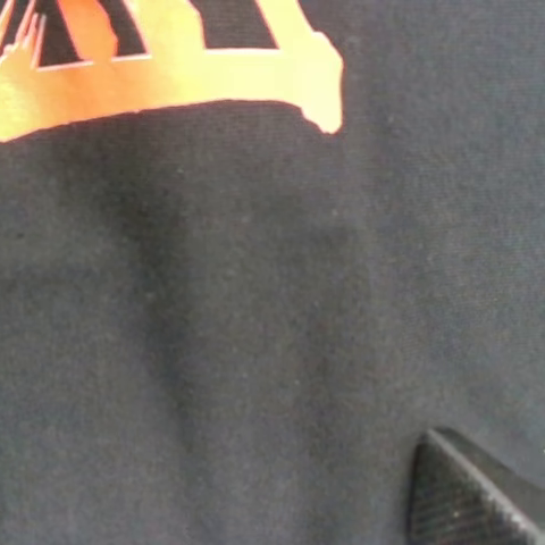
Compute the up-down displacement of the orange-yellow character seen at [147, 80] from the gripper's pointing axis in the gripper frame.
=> 2.3 inches up
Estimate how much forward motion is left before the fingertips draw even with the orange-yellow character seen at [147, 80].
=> 1.3 inches
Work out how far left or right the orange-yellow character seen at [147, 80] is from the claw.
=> 0.3 inches to the left
